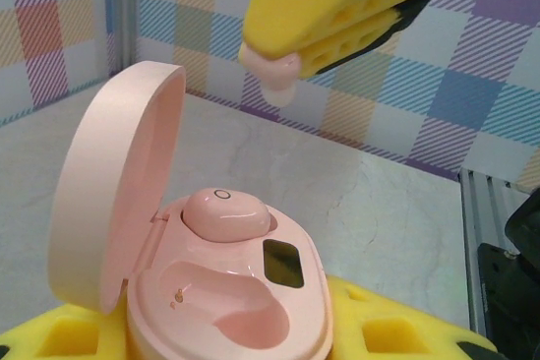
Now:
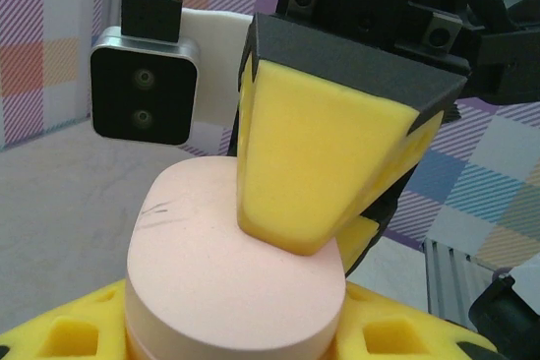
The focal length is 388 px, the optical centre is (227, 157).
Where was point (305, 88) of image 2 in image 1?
moved
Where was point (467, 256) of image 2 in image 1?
[507, 183]
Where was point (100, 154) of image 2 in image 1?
hidden
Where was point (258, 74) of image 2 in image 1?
moved
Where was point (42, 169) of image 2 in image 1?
[71, 126]
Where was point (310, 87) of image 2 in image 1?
moved
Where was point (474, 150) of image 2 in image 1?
[512, 69]
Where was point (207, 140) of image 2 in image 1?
[229, 87]
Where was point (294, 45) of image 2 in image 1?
out of view
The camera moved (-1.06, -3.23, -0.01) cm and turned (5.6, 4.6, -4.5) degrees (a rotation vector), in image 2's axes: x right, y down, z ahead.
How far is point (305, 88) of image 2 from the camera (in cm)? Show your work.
Same point in image 1: it moved, so can't triangulate
Estimated depth ≈ 7.7 cm
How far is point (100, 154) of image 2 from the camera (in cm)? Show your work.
Same point in image 1: hidden, so can't triangulate
Estimated depth ≈ 71.6 cm
